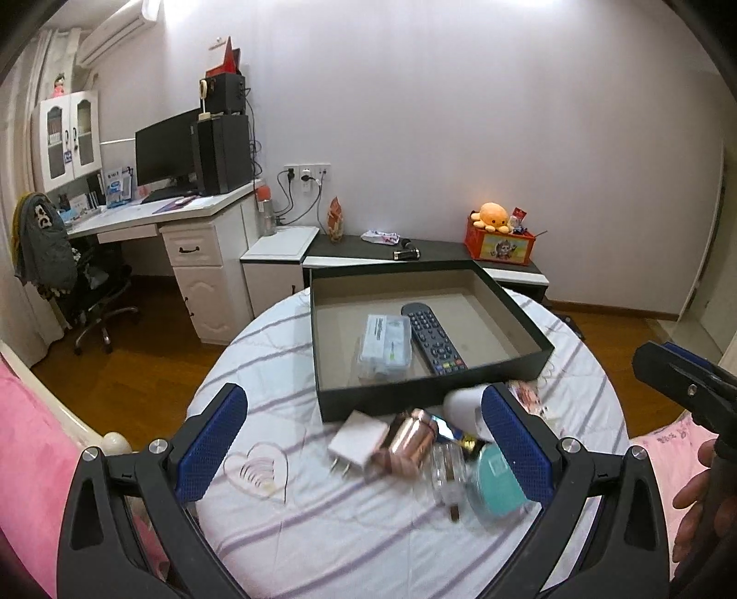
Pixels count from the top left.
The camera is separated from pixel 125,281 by 1.420 m.
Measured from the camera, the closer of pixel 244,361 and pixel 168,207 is pixel 244,361.
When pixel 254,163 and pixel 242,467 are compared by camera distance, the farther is pixel 254,163.
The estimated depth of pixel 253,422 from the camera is 0.264 m.
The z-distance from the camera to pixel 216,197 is 1.040 m.
